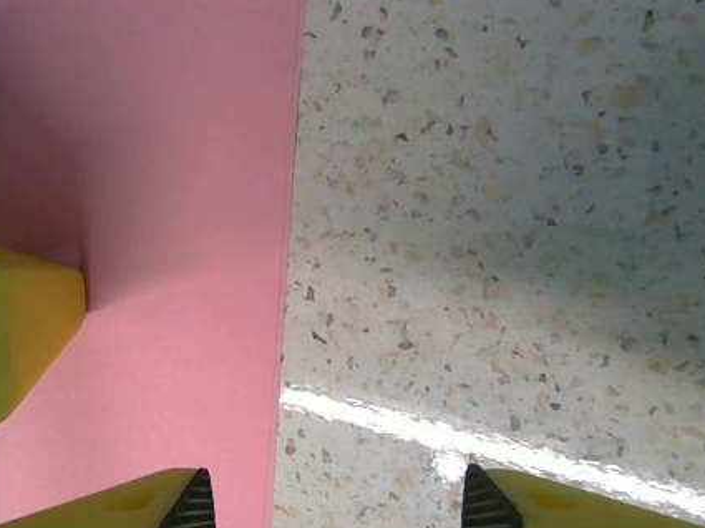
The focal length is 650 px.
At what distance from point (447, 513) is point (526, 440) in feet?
0.085

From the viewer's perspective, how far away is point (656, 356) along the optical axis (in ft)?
0.377

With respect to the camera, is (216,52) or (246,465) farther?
(246,465)

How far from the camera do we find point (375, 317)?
13.8 centimetres

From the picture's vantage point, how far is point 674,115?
0.349 feet

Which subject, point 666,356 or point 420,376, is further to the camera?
point 420,376

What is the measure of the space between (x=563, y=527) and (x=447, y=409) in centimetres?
6.4

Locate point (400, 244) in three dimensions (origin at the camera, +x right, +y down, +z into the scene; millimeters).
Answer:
(10, -4, 133)

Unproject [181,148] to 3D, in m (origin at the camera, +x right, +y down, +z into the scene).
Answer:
(-0.041, -0.027, 0.153)

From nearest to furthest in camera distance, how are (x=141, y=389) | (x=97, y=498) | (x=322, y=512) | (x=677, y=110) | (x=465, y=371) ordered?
(x=97, y=498) → (x=677, y=110) → (x=465, y=371) → (x=322, y=512) → (x=141, y=389)

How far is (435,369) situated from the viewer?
13.4 centimetres

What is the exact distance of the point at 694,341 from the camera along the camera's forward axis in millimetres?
111

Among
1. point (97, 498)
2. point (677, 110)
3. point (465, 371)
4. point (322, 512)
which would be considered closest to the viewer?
point (97, 498)

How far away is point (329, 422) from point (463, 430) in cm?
3.2

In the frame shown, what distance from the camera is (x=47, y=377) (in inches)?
7.64

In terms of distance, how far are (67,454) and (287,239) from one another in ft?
0.362

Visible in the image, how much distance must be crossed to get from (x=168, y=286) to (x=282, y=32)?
0.069 metres

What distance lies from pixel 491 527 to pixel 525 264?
0.054 meters

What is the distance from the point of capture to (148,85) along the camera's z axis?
154 millimetres

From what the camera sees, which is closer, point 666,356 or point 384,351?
point 666,356

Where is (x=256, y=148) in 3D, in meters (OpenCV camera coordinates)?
(-0.021, -0.026, 0.144)

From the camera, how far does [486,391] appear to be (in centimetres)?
13.0

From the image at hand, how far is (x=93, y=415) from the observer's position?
0.187 m
